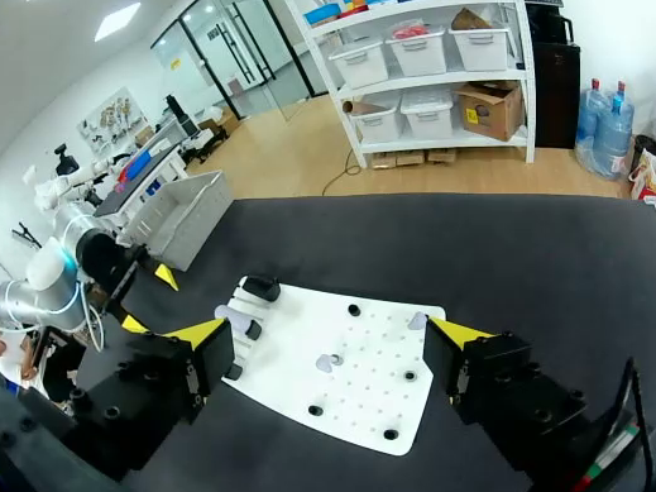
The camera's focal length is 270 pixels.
depth to the point at [392, 27]: 917 mm
the point at [204, 297] z-depth: 428 mm
Euclidean the point at [204, 297]–the point at [201, 119]: 4249 mm
the point at [201, 119] depth: 3627 mm
the point at [458, 19] camera distance: 903 mm
the point at [528, 99] camera depth: 943 mm
the point at [448, 129] or the point at [348, 418] nearer camera: the point at [348, 418]
the point at [348, 418] ↔ the point at [458, 19] distance: 1664 mm
